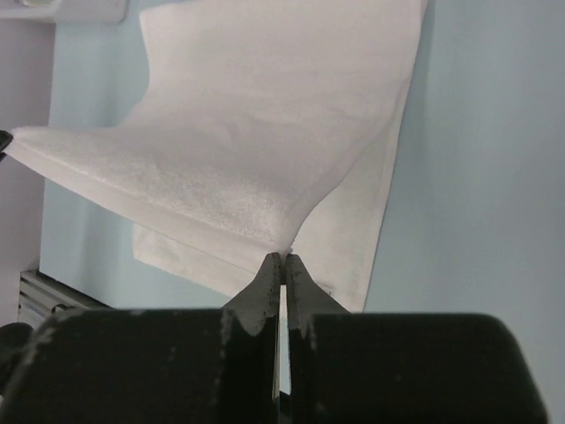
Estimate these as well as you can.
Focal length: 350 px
the cloth at (265, 132) z-depth: 34.5 centimeters
farther from camera (point (550, 356) vs point (106, 298)): Point (106, 298)
camera depth of point (30, 178): 69.7 centimeters
point (416, 87) distance from viewpoint: 30.4 centimeters
